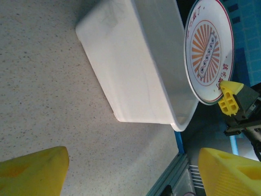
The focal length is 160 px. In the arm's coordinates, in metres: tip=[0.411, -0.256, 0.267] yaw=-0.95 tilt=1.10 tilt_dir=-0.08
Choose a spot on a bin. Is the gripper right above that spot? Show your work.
Bin: pixel (130, 69)
Spot straight below the gripper: (7, 146)
Offset right in the picture ≈ 0.145 m
Offset up in the picture ≈ 0.146 m
Picture right, in the arm's axes = (cos(yaw), sin(yaw)) = (cos(-0.95), sin(-0.95)) = (0.582, -0.813)
Picture up, in the arm's axes = (-sin(yaw), cos(yaw)) = (0.813, 0.582)
Move = offset right × picture right + offset up × picture up = 0.145 × (0.582, -0.813) + 0.146 × (0.813, 0.582) = (0.203, -0.033) m
New position = tip + move = (0.411, -0.256) + (0.203, -0.033) = (0.614, -0.289) m
Length of the move = √(0.203² + (-0.033)²) = 0.206 m
Lined up (within 0.02 m)? 0.206 ≥ 0.02, so no
